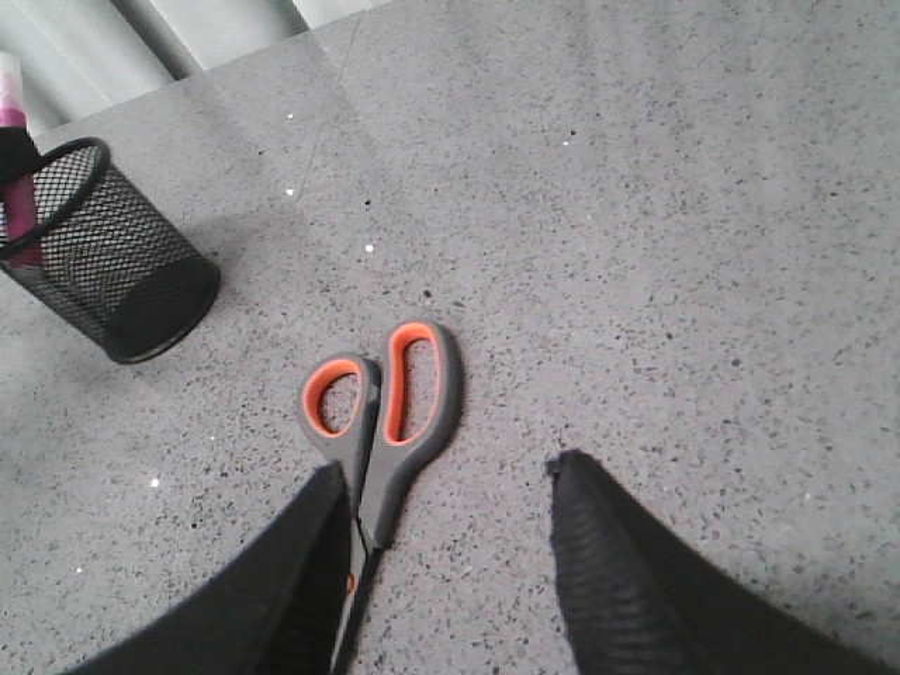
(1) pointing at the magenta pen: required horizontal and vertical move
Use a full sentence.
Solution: Pointing the fingers straight at the magenta pen calls for a shift of 8.5 inches to the left and 0.3 inches up.
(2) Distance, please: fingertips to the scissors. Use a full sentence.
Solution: Measured at the fingertips, my distance to the scissors is 6.3 inches.
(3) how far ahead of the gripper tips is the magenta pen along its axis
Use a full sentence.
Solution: Along where the gripper points, the separation between its tips and the magenta pen is 9.9 inches.
